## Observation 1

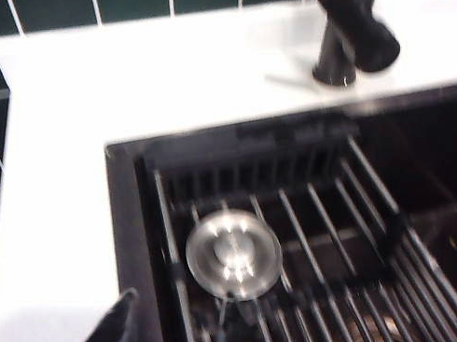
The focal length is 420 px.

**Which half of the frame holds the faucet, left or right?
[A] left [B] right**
B

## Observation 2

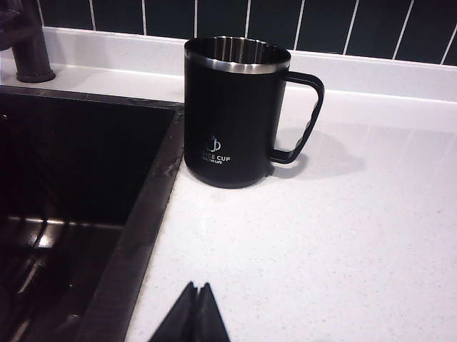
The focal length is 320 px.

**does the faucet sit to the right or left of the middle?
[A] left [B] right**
A

